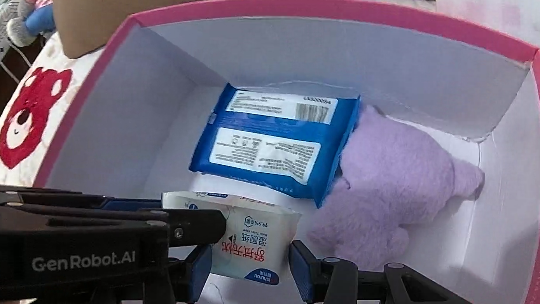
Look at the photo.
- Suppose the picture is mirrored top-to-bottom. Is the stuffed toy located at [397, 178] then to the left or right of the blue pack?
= right
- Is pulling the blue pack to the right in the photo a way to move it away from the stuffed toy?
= no
